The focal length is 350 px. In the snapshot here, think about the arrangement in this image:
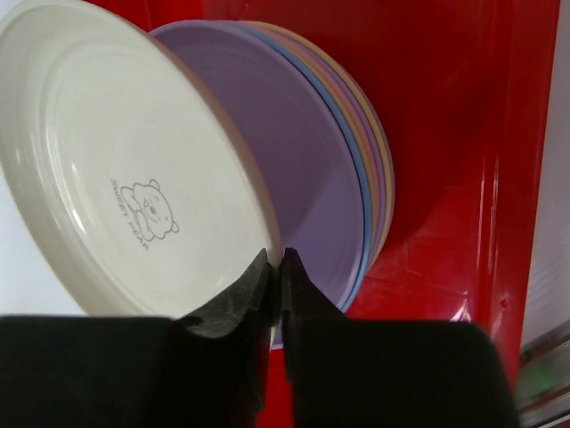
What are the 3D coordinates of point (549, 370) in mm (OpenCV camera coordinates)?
(166, 102, 223)

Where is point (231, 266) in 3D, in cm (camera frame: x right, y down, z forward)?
(-3.0, 2.7, 17.0)

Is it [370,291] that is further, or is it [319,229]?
[370,291]

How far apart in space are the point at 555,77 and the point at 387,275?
0.507 ft

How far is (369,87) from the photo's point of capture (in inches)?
8.62

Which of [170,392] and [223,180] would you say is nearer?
[170,392]

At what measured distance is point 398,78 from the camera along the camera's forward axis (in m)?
0.209

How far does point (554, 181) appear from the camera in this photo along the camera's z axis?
192 millimetres

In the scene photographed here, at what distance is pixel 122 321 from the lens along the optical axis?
34 mm

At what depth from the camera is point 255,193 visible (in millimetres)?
122

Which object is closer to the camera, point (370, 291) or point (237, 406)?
point (237, 406)

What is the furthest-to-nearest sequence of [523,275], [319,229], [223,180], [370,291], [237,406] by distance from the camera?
[370,291], [523,275], [319,229], [223,180], [237,406]

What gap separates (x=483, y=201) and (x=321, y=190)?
106mm

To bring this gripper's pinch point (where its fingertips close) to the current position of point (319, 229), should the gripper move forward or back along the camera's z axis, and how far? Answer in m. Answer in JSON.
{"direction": "forward", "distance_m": 0.030}

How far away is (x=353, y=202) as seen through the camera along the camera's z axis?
0.539 feet

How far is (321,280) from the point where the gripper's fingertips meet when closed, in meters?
0.046

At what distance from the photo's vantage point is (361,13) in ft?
0.680

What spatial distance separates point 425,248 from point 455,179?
2.02 inches

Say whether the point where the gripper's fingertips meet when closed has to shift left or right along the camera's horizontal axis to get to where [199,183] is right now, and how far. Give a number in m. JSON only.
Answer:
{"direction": "left", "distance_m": 0.037}

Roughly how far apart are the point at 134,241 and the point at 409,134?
179 millimetres

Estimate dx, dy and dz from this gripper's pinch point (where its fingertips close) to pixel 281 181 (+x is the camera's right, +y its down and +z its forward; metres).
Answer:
(0.000, -0.035, 0.032)

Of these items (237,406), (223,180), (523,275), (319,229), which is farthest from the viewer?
(523,275)

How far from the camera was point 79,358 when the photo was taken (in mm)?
31

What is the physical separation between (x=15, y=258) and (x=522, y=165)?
2.503 feet

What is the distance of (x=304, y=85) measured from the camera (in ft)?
0.494

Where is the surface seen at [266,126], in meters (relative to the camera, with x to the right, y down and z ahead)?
(-0.013, -0.042, 0.173)

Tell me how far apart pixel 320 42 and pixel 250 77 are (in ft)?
0.280
